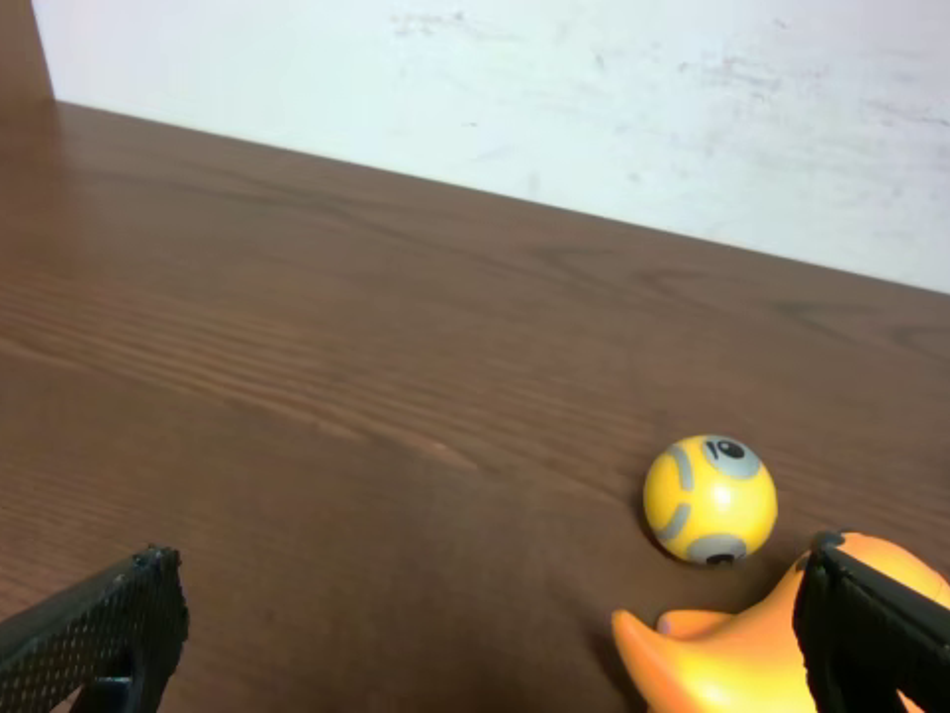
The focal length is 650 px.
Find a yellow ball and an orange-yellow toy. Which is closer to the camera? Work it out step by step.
Yellow ball: at (707, 486), depth ≈ 27.3 cm
Orange-yellow toy: at (721, 662), depth ≈ 20.3 cm
Depths: 20.3 < 27.3
Closer to the camera: orange-yellow toy
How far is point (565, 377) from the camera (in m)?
0.406
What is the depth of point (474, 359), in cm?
40.8
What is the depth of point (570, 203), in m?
0.616
